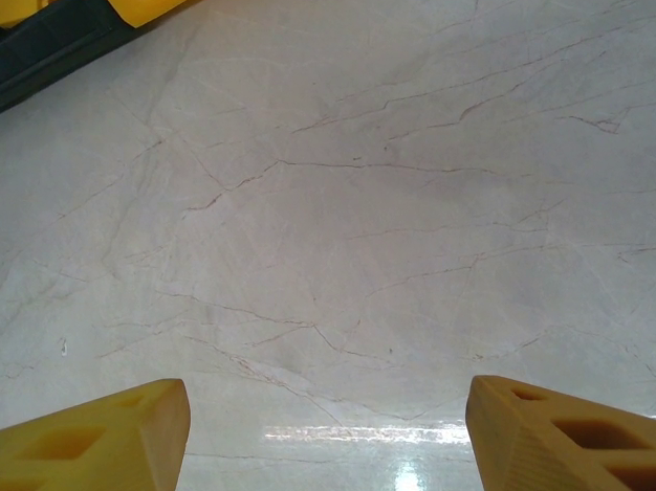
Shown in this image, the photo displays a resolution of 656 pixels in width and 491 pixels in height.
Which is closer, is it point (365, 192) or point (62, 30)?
point (365, 192)

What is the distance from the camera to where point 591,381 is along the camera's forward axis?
0.535ft

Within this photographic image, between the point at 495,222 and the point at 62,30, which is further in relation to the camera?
the point at 62,30

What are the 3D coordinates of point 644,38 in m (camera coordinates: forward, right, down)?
(0.156, 0.119, -0.078)

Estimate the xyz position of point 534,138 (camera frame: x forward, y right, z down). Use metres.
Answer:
(0.170, 0.085, -0.044)

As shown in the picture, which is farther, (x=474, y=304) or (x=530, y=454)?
(x=474, y=304)

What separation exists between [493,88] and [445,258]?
0.075m

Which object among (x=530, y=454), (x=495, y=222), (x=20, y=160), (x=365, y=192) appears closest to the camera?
(x=530, y=454)

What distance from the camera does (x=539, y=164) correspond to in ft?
0.554

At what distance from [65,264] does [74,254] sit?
0.012m

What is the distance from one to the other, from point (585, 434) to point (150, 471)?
0.078 metres

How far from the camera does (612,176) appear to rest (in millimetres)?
160

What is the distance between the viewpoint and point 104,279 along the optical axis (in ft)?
0.861

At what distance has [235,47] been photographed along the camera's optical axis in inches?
8.79

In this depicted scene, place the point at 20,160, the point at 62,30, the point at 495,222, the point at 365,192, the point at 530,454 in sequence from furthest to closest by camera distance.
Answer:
1. the point at 20,160
2. the point at 62,30
3. the point at 365,192
4. the point at 495,222
5. the point at 530,454

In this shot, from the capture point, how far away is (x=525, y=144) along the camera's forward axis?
0.561 feet

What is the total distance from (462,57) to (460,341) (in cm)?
12.5

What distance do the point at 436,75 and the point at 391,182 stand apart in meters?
0.051

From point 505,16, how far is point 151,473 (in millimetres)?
201

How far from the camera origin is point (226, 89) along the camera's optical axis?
226 millimetres

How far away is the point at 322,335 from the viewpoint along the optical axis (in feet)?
0.677

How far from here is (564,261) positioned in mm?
166

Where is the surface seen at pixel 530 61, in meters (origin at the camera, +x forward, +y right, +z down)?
(0.170, 0.084, -0.076)
